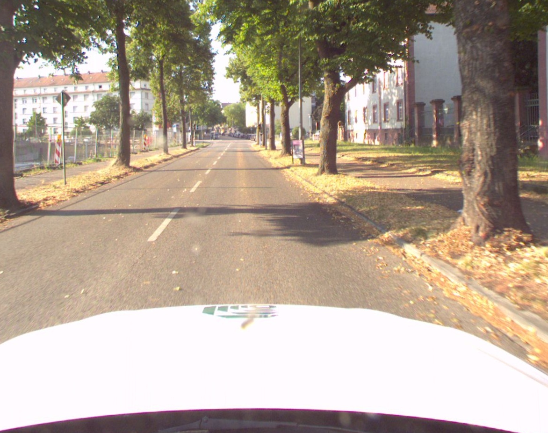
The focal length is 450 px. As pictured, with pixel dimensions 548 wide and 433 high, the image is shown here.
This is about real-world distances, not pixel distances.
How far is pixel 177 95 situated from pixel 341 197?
3544 centimetres

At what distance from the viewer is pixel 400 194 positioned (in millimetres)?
11025

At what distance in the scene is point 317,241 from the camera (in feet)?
22.4

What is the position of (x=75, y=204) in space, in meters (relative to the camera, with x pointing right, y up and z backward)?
(-5.03, 0.30, -11.14)

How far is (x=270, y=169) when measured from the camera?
21.5 meters

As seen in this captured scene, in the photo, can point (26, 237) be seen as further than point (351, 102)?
No

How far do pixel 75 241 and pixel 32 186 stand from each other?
946cm

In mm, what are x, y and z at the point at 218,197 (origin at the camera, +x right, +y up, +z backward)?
(-1492, 513, -11741)

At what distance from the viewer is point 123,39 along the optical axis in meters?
20.2

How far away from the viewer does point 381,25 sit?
13.2 meters

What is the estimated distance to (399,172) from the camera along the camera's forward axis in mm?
17363

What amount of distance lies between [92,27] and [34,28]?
1.39m

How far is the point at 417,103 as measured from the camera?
39717 millimetres

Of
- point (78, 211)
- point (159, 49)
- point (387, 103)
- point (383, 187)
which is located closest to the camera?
point (78, 211)

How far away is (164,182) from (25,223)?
7.68 m

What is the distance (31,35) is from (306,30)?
26.9ft

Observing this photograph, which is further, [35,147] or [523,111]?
[523,111]

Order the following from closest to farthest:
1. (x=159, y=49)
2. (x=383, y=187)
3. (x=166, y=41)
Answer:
(x=383, y=187)
(x=166, y=41)
(x=159, y=49)

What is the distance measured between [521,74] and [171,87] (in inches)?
1153

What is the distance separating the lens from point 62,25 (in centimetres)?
920

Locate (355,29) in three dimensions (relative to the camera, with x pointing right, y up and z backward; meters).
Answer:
(2.47, 5.63, -13.39)

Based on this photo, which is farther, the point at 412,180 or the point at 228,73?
the point at 228,73

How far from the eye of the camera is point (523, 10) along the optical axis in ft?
39.1
